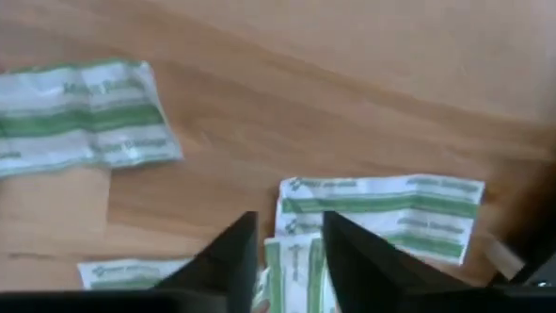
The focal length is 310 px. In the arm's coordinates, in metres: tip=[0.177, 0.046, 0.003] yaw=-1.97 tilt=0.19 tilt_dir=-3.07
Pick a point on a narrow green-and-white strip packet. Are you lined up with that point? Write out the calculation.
Narrow green-and-white strip packet: pixel (383, 212)
Spot straight below the gripper: (285, 194)
Gap right in the picture ≈ 0.045 m
Gap up in the picture ≈ -0.014 m
Picture right, in the arm's axes = (cos(yaw), sin(yaw)) = (cos(-1.97), sin(-1.97)) = (-0.389, -0.921)
Picture up, in the arm's axes = (-sin(yaw), cos(yaw)) = (0.921, -0.389)
Move = gap right · picture right + gap up · picture up = 0.045 · (-0.389, -0.921) + (-0.014) · (0.921, -0.389) = (-0.030, -0.036) m
Target = tip + move = (0.177, 0.046) + (-0.030, -0.036) = (0.147, 0.010) m
Distance to move = √((-0.030)² + (-0.036)²) = 0.047 m
Lined up (within 0.02 m)? 0.047 ≥ 0.02, so no
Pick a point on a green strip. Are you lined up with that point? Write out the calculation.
Green strip: pixel (290, 282)
Spot straight below the gripper: (285, 194)
Gap right in the picture ≈ 0.004 m
Gap up in the picture ≈ -0.053 m
Picture right, in the arm's axes = (cos(yaw), sin(yaw)) = (cos(-1.97), sin(-1.97)) = (-0.389, -0.921)
Picture up, in the arm's axes = (-sin(yaw), cos(yaw)) = (0.921, -0.389)
Move = gap right · picture right + gap up · picture up = 0.004 · (-0.389, -0.921) + (-0.053) · (0.921, -0.389) = (-0.050, 0.017) m
Target = tip + move = (0.177, 0.046) + (-0.050, 0.017) = (0.127, 0.063) m
Distance to move = √((-0.050)² + 0.017²) = 0.053 m
Lined up (within 0.02 m)? 0.053 ≥ 0.02, so no
